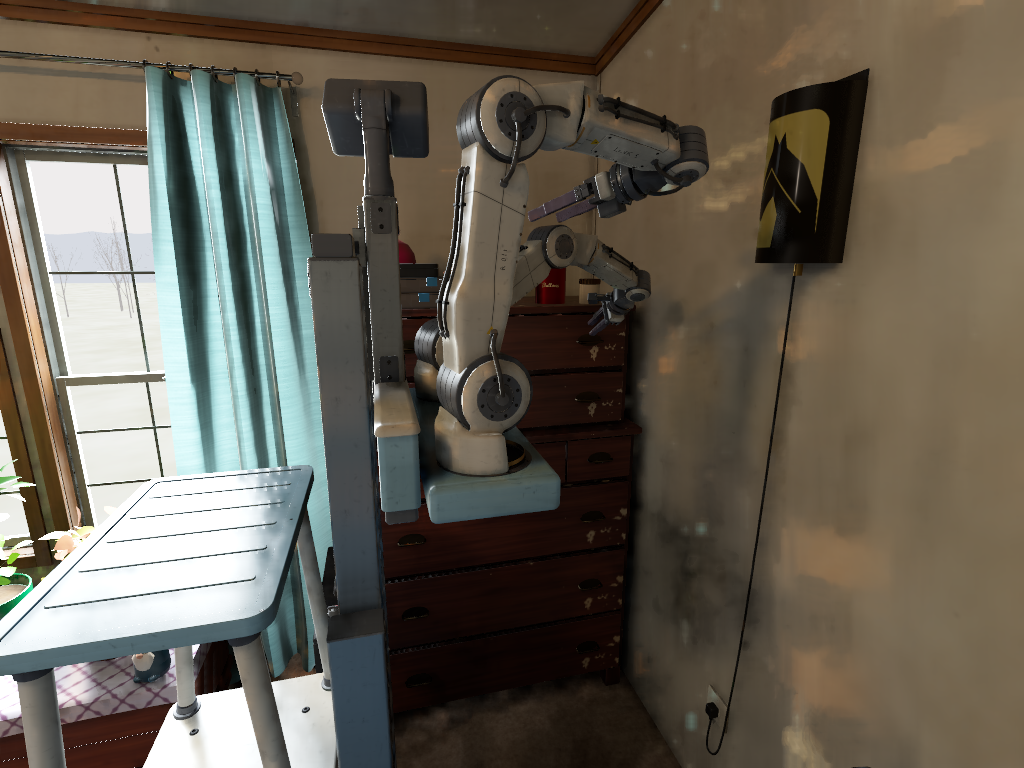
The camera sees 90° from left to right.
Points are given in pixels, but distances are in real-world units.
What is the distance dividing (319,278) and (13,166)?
5.599 ft

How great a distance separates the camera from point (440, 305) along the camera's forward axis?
660 mm

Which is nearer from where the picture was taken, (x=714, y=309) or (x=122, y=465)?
(x=714, y=309)

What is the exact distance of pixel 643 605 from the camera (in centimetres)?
182.4

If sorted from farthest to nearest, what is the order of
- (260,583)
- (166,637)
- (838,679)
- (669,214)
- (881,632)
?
(669,214), (838,679), (881,632), (260,583), (166,637)

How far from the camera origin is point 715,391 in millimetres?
1360

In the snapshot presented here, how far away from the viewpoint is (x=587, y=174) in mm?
2008

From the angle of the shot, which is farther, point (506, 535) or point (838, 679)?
point (506, 535)

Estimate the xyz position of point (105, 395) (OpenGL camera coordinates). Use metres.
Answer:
(-7.419, -0.210, -9.394)

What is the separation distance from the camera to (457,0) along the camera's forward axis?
60.80 inches

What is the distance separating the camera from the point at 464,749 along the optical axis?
1695mm

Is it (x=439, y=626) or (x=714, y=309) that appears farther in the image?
(x=439, y=626)

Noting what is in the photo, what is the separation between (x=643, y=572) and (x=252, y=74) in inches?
81.07

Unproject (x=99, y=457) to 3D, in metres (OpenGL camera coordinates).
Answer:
(-5.133, -0.915, -6.405)

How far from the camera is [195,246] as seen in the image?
1.681 m

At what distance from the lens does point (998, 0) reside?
2.326ft

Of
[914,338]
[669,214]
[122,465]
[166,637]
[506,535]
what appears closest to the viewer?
[166,637]

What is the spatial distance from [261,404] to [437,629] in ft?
3.253

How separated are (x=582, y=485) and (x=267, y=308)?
1191mm

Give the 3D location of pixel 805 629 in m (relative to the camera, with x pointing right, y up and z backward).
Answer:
(0.632, -0.528, -1.108)

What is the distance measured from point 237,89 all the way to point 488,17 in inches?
31.74

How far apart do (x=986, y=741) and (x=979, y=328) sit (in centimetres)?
62.2

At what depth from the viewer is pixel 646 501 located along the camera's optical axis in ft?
5.770
